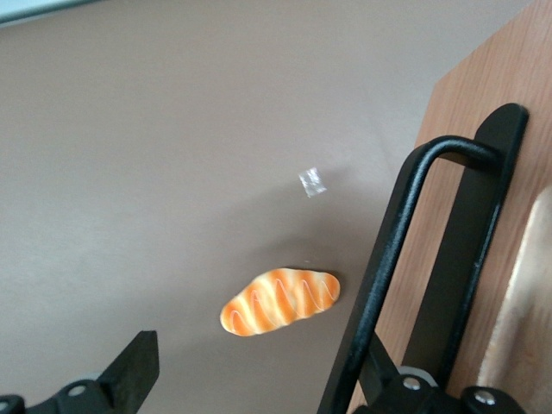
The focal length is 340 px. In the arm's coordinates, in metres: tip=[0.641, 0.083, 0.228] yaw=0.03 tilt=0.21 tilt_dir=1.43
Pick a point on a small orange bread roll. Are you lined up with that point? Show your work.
Small orange bread roll: at (280, 302)
Going straight down, the gripper lands at: (260, 264)
Error right in the picture ~ 0.022 m
Error up in the picture ~ -0.037 m
Picture right, in the arm's axes = (cos(yaw), sin(yaw)) = (cos(0.03), sin(0.03)) = (1.000, 0.030)
Picture up, in the arm's axes = (-sin(yaw), cos(yaw)) = (-0.030, 1.000)
Move = error right * picture right + error up * picture up = 0.022 * (1.000, 0.030) + (-0.037) * (-0.030, 1.000) = (0.023, -0.036) m
New position = tip + move = (0.641, 0.083) + (0.023, -0.036) = (0.664, 0.047) m
Length of the move = sqrt(0.023**2 + (-0.036)**2) = 0.043 m
Lined up (within 0.02 m)? 0.043 >= 0.02, so no
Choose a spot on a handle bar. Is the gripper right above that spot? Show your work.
Handle bar: at (388, 250)
Going straight down, the gripper lands at: (260, 264)
Error right in the picture ~ 0.049 m
Error up in the picture ~ 0.037 m
Picture right, in the arm's axes = (cos(yaw), sin(yaw)) = (cos(0.03), sin(0.03)) = (1.000, 0.030)
Picture up, in the arm's axes = (-sin(yaw), cos(yaw)) = (-0.030, 1.000)
Move = error right * picture right + error up * picture up = 0.049 * (1.000, 0.030) + 0.037 * (-0.030, 1.000) = (0.048, 0.038) m
New position = tip + move = (0.641, 0.083) + (0.048, 0.038) = (0.689, 0.121) m
Length of the move = sqrt(0.048**2 + 0.038**2) = 0.061 m
Lined up (within 0.02 m)? 0.061 >= 0.02, so no
